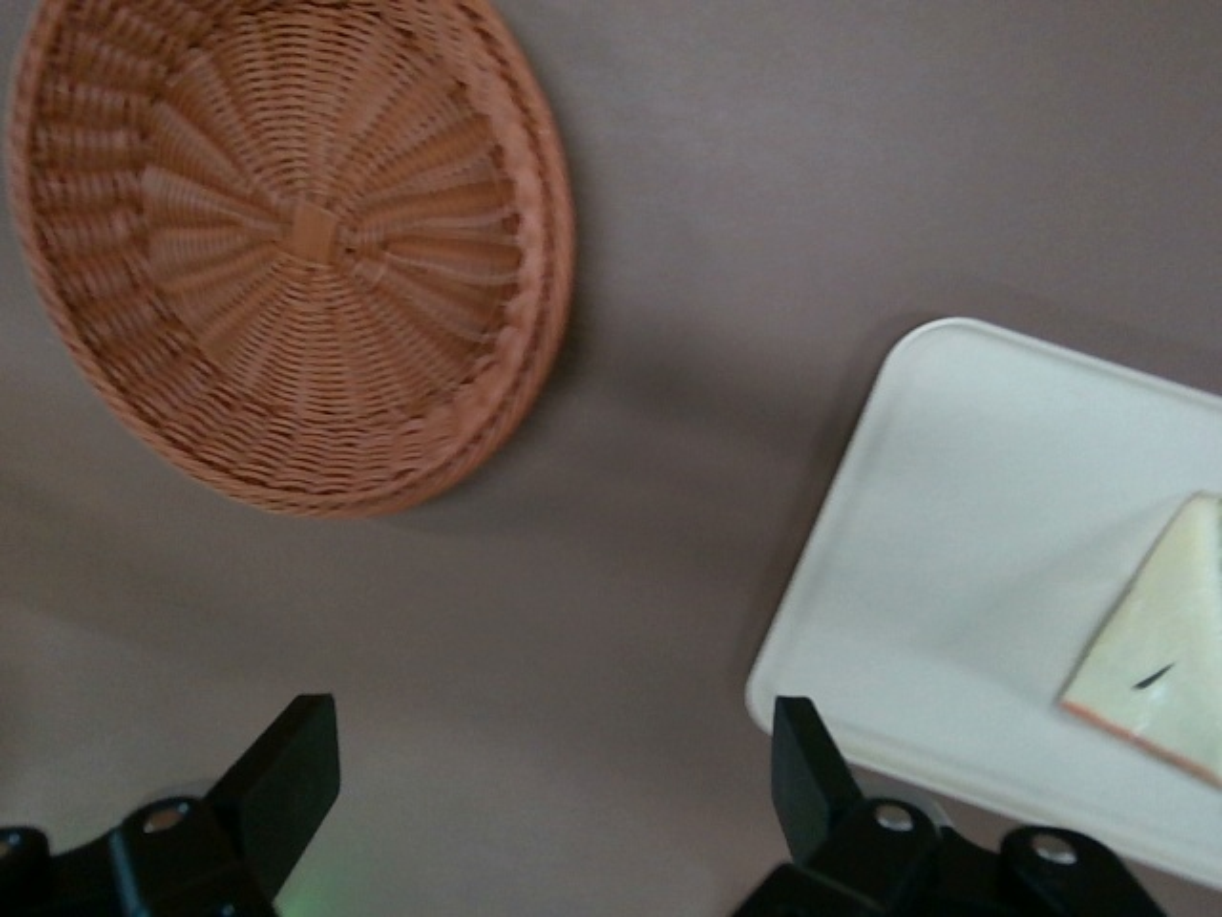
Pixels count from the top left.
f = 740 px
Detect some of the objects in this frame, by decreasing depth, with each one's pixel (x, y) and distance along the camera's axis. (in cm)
brown wicker basket: [314, 255], 40.1 cm
white plastic tray: [995, 493], 39.4 cm

